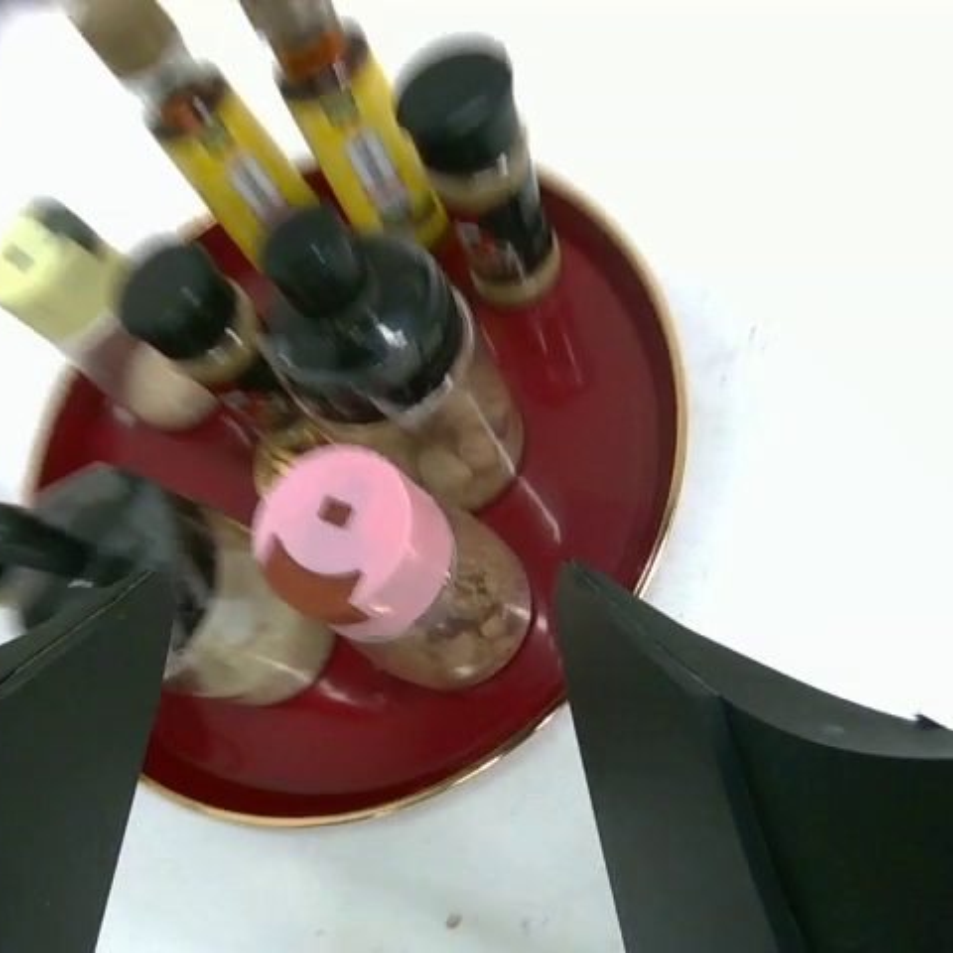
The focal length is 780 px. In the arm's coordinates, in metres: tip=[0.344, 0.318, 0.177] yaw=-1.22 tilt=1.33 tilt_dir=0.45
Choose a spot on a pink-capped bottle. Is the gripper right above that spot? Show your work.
Pink-capped bottle: pixel (398, 570)
Going straight down, the gripper lands at: (532, 700)
Offset right in the picture ≈ -0.011 m
Offset up in the picture ≈ 0.020 m
Picture right, in the arm's axes = (cos(yaw), sin(yaw)) = (cos(-1.22), sin(-1.22)) = (0.344, -0.939)
Picture up, in the arm's axes = (-sin(yaw), cos(yaw)) = (0.939, 0.344)
Move = offset right × picture right + offset up × picture up = -0.011 × (0.344, -0.939) + 0.020 × (0.939, 0.344) = (0.015, 0.017) m
New position = tip + move = (0.344, 0.318) + (0.015, 0.017) = (0.359, 0.335) m
Length of the move = √(0.015² + 0.017²) = 0.023 m
Lined up (within 0.02 m)? 0.023 ≥ 0.02, so no
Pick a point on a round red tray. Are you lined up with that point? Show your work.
Round red tray: pixel (364, 745)
Going straight down, the gripper lands at: (532, 700)
Offset right in the picture ≈ -0.067 m
Offset up in the picture ≈ -0.009 m
Picture right, in the arm's axes = (cos(yaw), sin(yaw)) = (cos(-1.22), sin(-1.22)) = (0.344, -0.939)
Picture up, in the arm's axes = (-sin(yaw), cos(yaw)) = (0.939, 0.344)
Move = offset right × picture right + offset up × picture up = -0.067 × (0.344, -0.939) + (-0.009) × (0.939, 0.344) = (-0.031, 0.060) m
New position = tip + move = (0.344, 0.318) + (-0.031, 0.060) = (0.313, 0.378) m
Length of the move = √((-0.031)² + 0.060²) = 0.068 m
Lined up (within 0.02 m)? 0.068 ≥ 0.02, so no
